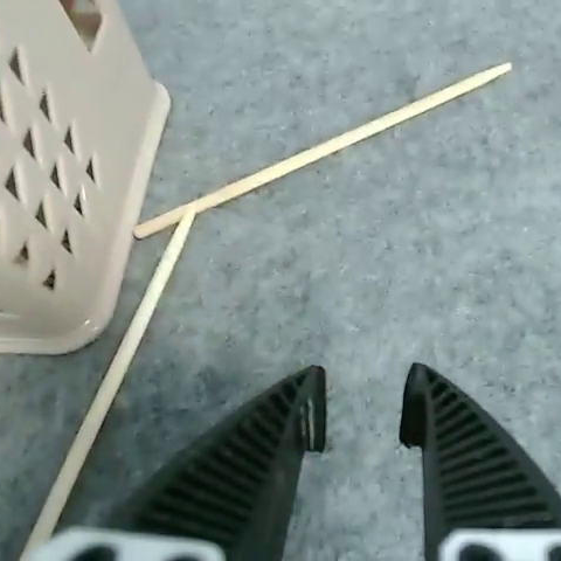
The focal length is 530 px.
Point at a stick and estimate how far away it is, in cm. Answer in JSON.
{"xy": [244, 186], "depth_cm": 23.4}
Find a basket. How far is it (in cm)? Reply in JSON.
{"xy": [70, 110], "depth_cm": 18.8}
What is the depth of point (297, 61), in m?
0.272
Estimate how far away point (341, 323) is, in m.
0.199
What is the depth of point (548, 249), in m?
0.210
